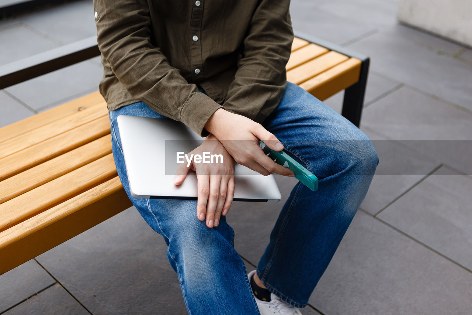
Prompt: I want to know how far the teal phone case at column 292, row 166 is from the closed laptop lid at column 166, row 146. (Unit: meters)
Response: The Euclidean distance from the teal phone case at column 292, row 166 to the closed laptop lid at column 166, row 146 measures 0.26 m.

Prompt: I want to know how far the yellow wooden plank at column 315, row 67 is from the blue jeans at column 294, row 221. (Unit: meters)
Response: The Euclidean distance from the yellow wooden plank at column 315, row 67 to the blue jeans at column 294, row 221 measures 0.56 m.

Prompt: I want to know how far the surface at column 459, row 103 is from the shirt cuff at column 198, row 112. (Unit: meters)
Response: The Euclidean distance from the surface at column 459, row 103 to the shirt cuff at column 198, row 112 measures 1.38 m.

